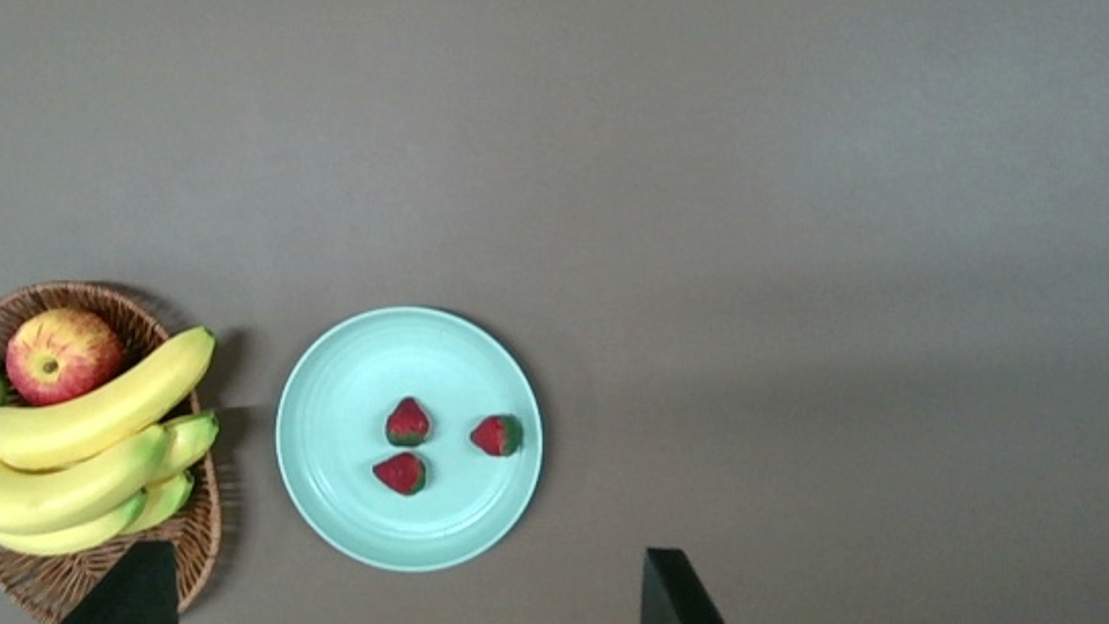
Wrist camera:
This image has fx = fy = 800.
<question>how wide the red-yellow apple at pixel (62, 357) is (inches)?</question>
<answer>Roughly 3.1 inches.</answer>
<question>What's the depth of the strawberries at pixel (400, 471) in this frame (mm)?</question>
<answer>Roughly 578 millimetres.</answer>
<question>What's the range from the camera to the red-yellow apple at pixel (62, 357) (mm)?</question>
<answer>Roughly 554 millimetres.</answer>
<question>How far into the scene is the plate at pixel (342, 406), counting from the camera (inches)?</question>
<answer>Roughly 23.9 inches.</answer>
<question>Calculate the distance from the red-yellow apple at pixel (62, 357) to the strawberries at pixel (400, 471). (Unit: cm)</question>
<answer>Roughly 25.1 centimetres.</answer>
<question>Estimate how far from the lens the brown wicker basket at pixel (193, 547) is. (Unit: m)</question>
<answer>Roughly 0.612 metres.</answer>
